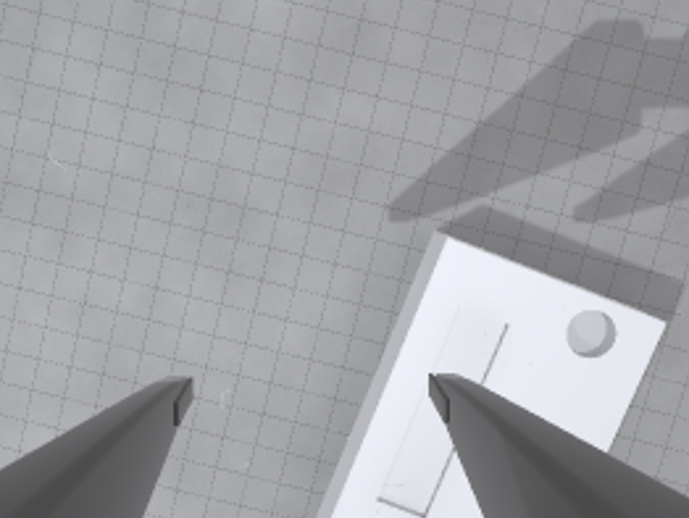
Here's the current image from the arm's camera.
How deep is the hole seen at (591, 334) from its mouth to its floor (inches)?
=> 0.3
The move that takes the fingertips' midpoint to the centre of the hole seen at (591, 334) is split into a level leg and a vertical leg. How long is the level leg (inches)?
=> 4.4
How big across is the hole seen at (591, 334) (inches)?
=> 0.8
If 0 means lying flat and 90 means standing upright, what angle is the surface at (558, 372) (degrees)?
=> 0
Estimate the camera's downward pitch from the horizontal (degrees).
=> 81
